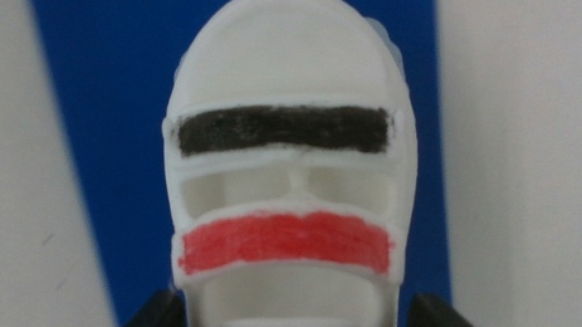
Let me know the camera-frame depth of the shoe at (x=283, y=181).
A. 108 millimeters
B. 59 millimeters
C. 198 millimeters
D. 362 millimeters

A

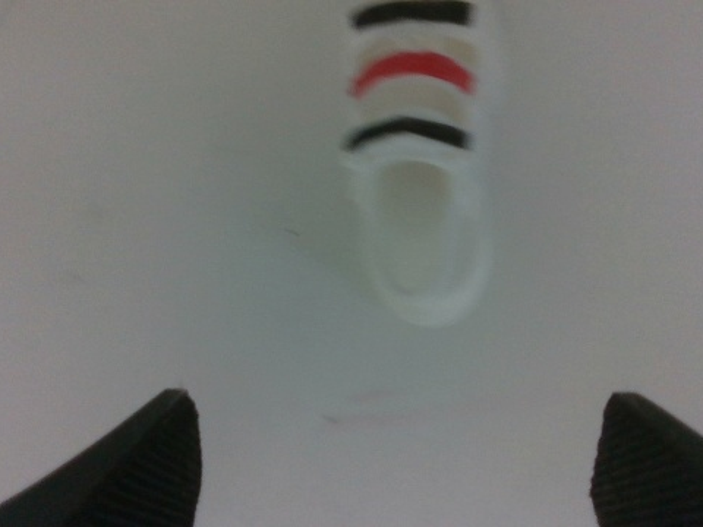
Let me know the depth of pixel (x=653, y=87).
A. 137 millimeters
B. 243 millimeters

B

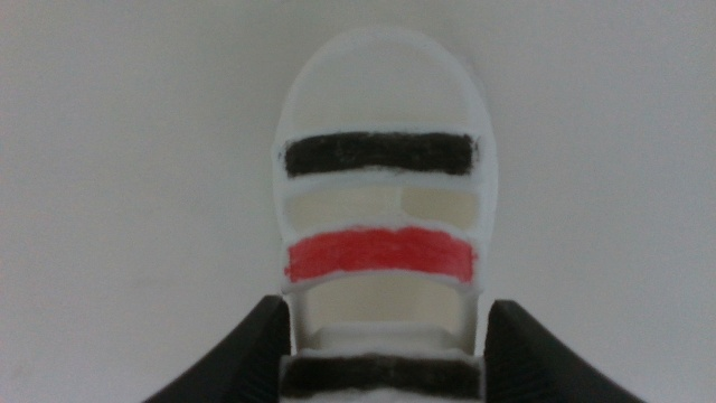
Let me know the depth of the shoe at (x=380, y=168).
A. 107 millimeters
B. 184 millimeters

A

